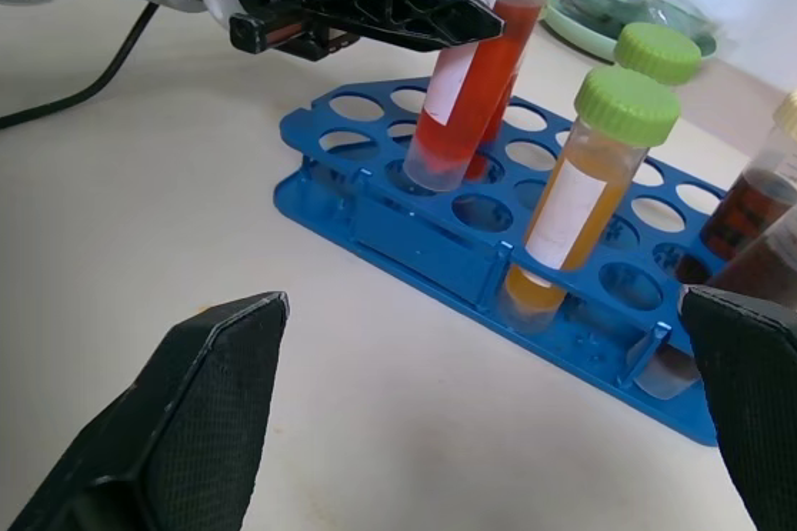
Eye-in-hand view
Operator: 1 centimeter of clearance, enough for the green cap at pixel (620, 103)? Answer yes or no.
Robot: no
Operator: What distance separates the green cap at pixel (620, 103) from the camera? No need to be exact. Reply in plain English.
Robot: The green cap at pixel (620, 103) sits 18 centimeters from the camera.
